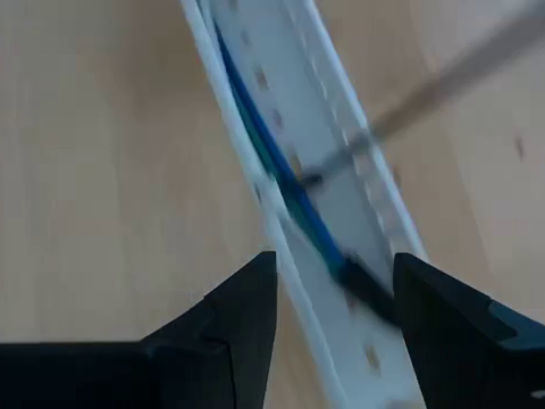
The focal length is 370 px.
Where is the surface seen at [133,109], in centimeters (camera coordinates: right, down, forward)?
(-7.9, -5.4, 21.3)

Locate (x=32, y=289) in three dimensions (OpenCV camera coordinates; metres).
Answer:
(-0.119, 0.042, 0.189)

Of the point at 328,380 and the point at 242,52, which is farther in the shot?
the point at 242,52

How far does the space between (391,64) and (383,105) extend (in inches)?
1.15

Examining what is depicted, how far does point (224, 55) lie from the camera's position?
0.684 feet

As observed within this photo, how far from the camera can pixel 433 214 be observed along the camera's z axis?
0.201 metres

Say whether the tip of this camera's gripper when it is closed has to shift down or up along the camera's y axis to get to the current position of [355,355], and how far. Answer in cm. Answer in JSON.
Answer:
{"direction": "down", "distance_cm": 5.5}

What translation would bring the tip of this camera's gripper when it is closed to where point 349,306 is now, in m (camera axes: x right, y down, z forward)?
(0.022, 0.032, 0.073)

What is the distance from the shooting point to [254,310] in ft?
0.243

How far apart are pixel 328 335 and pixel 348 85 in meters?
0.135

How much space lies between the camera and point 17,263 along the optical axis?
0.630 ft

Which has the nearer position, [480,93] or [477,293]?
[477,293]

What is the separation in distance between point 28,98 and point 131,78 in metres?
0.056

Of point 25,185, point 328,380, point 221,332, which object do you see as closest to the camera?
point 221,332

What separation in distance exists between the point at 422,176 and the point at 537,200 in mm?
69

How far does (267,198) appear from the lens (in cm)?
19.3

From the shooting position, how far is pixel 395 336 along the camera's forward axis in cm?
17.7

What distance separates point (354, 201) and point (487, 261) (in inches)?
3.23

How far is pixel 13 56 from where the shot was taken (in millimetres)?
215

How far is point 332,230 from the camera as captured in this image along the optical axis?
18.8cm

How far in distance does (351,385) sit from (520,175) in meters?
0.153

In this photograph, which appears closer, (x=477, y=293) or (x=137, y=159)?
(x=477, y=293)

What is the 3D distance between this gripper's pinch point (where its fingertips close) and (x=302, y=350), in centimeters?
9.2

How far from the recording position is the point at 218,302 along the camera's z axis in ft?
0.240

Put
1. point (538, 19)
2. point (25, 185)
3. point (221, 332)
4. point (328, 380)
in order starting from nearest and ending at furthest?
point (221, 332) < point (328, 380) < point (25, 185) < point (538, 19)

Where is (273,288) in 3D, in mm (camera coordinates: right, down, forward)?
(0, 21, 92)

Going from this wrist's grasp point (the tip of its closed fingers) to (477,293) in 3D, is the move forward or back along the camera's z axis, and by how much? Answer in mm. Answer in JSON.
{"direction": "back", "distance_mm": 34}
